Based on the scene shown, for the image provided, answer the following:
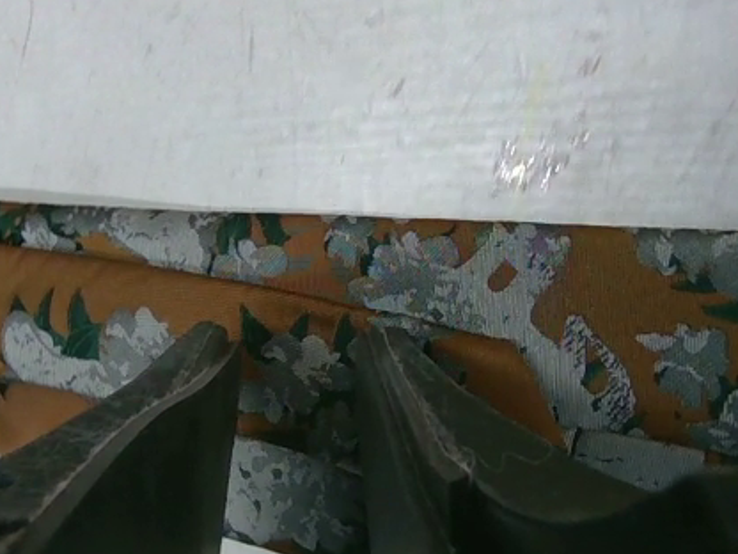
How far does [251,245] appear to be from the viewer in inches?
6.23

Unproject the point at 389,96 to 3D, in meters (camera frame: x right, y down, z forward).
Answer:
(0.004, -0.036, 0.155)

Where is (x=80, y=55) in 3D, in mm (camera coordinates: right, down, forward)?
(-72, -55, 184)

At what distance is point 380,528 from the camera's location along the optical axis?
121 millimetres

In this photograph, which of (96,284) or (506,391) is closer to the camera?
(506,391)

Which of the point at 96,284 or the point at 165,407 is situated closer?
the point at 165,407

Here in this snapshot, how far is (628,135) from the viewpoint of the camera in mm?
139

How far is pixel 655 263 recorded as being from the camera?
131 millimetres

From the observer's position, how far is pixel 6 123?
193 millimetres

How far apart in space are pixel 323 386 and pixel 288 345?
1.1 centimetres

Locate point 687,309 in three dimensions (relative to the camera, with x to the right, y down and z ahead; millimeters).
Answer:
(51, 5, 128)

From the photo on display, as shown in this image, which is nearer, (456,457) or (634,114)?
(456,457)

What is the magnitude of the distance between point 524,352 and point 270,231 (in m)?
0.057

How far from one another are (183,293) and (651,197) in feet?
0.302

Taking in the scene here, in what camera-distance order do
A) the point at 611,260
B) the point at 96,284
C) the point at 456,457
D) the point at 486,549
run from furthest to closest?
the point at 96,284, the point at 611,260, the point at 456,457, the point at 486,549

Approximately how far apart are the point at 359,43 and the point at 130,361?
8.2cm

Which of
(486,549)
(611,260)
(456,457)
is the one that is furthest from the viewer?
(611,260)

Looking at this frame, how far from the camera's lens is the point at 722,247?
12.8cm

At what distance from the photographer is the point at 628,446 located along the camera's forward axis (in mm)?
130

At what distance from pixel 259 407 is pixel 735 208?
0.304 ft

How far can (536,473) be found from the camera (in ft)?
0.258

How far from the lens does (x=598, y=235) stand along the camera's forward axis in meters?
0.137
